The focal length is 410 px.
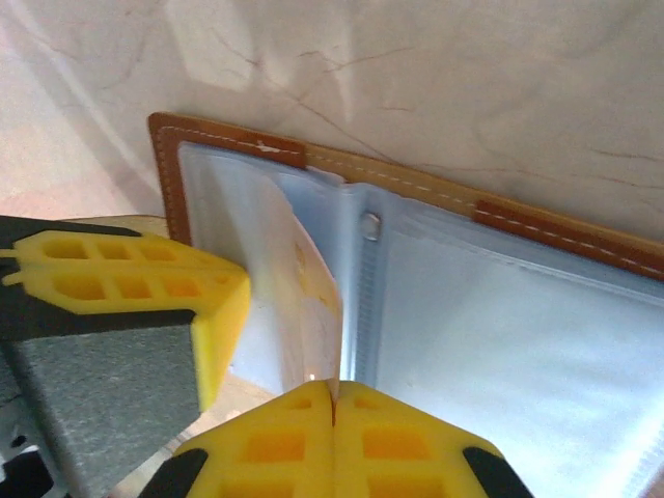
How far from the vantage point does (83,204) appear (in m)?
0.19

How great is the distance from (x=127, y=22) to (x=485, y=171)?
0.11 m

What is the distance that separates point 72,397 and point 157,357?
18mm

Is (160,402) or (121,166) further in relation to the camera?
(121,166)

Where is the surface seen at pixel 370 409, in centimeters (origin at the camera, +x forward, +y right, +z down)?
(7.6, 0.8, 3.0)

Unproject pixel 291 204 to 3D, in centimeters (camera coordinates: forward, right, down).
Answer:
(10.8, -1.0, -1.2)

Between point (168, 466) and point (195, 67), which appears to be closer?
point (168, 466)

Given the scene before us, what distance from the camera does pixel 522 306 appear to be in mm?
86

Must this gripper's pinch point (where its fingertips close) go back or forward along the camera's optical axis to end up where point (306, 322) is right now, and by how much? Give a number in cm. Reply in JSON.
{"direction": "forward", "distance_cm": 2.9}

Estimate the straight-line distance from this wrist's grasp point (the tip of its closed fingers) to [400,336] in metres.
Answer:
0.03

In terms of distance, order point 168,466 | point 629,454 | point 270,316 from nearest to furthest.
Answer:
point 168,466
point 629,454
point 270,316

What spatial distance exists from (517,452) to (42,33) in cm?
20.7

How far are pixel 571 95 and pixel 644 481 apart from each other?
85 millimetres

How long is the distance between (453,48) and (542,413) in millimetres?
83

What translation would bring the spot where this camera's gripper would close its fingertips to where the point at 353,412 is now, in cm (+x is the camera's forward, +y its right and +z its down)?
(-1.8, 0.3, -0.5)

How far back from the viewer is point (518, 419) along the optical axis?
10.0 cm

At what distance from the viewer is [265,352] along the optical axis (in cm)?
15.2

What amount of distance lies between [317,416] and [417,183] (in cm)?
5.1

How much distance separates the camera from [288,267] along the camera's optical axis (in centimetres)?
11.9

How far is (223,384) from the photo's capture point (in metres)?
0.19

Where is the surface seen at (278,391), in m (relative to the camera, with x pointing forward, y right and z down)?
(0.162, -0.019, 0.056)

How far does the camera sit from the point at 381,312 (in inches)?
4.27

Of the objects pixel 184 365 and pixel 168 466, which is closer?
pixel 168 466

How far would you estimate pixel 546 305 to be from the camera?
83 millimetres

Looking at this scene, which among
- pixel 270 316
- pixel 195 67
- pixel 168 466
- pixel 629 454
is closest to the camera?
pixel 168 466

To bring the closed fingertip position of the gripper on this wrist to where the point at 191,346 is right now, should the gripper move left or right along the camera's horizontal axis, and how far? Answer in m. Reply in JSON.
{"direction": "left", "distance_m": 0.034}

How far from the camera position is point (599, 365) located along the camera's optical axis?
0.271 feet
